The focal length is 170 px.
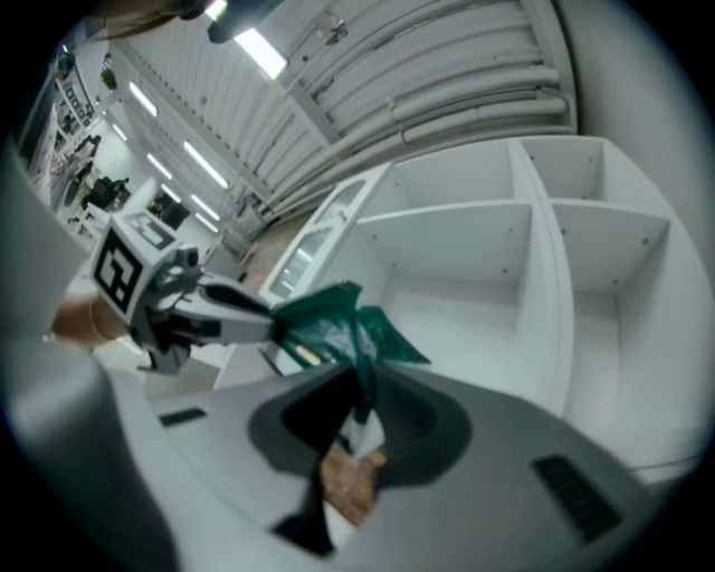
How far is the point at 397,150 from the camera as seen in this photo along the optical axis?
3.383 feet

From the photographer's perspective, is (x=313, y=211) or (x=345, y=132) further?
(x=313, y=211)

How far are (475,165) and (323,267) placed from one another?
21.38 inches

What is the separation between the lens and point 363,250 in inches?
18.49

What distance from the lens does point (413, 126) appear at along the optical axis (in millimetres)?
857

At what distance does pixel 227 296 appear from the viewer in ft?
0.544

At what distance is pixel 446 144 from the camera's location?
2.712ft

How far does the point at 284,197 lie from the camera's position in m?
2.190

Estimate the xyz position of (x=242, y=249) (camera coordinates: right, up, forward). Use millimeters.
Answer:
(-2321, 610, 2877)

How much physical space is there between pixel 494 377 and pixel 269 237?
3.132 meters

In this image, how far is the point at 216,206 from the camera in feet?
12.788

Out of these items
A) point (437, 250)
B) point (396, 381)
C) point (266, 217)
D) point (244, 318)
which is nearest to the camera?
point (396, 381)

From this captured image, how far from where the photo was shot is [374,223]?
0.405m

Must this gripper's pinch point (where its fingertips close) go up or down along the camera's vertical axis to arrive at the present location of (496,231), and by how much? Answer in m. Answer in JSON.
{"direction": "up", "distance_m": 0.144}

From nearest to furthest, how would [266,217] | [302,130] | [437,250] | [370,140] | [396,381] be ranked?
[396,381]
[437,250]
[370,140]
[302,130]
[266,217]

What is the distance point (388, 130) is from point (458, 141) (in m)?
0.637

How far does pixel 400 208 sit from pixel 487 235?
1.270 ft

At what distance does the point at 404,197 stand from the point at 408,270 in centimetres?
31.8

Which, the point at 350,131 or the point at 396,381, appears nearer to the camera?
the point at 396,381

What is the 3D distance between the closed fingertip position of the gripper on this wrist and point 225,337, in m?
0.114

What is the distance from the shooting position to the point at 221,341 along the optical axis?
12.0 centimetres

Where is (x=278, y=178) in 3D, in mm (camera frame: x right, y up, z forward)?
(-1331, 1648, 2304)

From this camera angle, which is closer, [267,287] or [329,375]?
[329,375]

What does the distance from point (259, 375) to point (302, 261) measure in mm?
467

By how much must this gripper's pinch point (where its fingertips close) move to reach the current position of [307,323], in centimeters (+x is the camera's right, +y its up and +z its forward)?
(-4.4, 1.3, 4.6)

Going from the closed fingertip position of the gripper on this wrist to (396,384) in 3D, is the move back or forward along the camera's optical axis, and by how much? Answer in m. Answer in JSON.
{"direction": "back", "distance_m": 0.022}

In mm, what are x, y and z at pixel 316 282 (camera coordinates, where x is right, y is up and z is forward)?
(-100, -3, 368)
